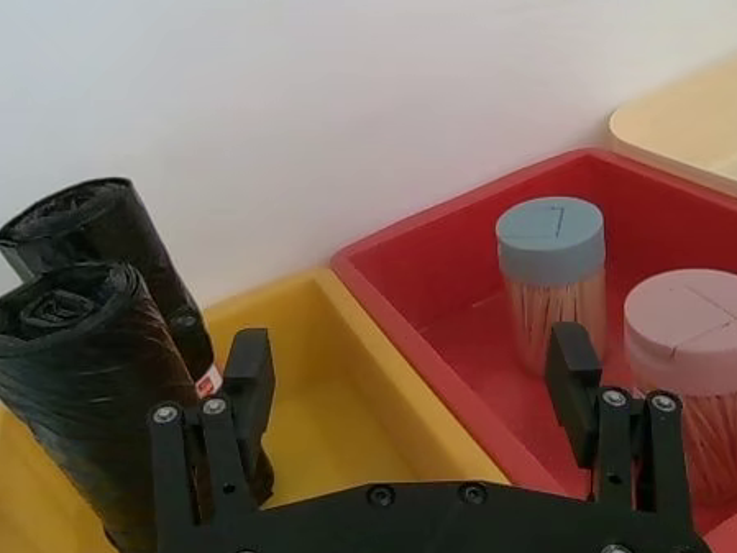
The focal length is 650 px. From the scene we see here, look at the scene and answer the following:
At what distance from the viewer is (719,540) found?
175 mm

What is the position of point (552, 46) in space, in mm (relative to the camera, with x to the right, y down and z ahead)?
(110, -138, 383)

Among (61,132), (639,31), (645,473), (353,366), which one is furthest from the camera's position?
(639,31)

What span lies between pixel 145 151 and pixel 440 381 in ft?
0.589

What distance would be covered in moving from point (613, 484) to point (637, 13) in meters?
0.367

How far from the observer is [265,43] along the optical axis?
31.1 cm

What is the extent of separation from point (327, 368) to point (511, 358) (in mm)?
108

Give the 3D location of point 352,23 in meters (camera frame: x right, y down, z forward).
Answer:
(-0.008, -0.126, 0.324)

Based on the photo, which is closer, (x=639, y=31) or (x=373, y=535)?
(x=373, y=535)

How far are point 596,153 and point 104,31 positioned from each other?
0.292m

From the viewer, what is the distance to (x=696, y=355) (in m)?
0.211

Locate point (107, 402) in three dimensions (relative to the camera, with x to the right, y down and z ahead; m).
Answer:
(-0.068, 0.033, 0.169)

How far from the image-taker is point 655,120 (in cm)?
43.9

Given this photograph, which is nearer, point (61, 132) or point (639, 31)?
point (61, 132)

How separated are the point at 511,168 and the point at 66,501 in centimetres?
31.3

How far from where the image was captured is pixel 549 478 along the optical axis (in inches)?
8.17

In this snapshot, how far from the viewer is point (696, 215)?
34.2 centimetres

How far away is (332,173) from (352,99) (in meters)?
0.041

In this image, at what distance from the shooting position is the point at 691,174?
1.165ft

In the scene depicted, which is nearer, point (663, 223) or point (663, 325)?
point (663, 325)

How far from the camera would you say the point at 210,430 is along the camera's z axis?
0.472ft

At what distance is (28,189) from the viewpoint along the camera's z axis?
30.5 centimetres

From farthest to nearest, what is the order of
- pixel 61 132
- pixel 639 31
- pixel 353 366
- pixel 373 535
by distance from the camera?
pixel 639 31, pixel 353 366, pixel 61 132, pixel 373 535
